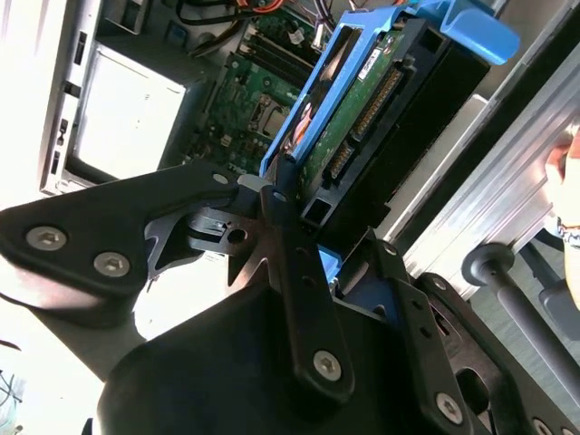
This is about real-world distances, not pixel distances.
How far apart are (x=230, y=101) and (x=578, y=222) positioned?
513 millimetres

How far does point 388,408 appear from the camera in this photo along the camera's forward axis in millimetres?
70

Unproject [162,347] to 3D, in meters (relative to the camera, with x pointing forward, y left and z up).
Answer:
(0.061, 0.022, -0.023)

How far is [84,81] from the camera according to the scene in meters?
0.302

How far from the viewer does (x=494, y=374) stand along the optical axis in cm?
9.2

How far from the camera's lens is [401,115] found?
0.350 ft

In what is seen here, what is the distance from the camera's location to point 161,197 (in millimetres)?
92

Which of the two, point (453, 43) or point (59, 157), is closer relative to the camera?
point (453, 43)

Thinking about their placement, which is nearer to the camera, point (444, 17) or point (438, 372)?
point (438, 372)

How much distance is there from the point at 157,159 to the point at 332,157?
0.264 metres

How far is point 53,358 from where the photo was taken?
0.063m

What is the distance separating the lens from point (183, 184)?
10.1 centimetres

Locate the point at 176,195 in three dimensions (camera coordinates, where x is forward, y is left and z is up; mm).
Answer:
(96, 30, 5)

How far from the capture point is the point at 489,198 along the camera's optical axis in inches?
20.51

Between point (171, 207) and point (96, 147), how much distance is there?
29.6 centimetres

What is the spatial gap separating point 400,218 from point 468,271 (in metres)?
0.300

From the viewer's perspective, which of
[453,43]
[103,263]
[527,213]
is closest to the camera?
[103,263]

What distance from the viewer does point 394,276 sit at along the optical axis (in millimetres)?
110

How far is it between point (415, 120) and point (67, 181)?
0.346 meters

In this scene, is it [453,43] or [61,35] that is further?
[61,35]

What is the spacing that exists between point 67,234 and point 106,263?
0.034ft

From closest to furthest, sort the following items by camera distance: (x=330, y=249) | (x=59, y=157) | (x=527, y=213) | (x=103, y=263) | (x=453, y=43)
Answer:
(x=103, y=263), (x=453, y=43), (x=330, y=249), (x=59, y=157), (x=527, y=213)

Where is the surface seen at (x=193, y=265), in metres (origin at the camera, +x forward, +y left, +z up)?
(0.599, 0.160, -0.084)
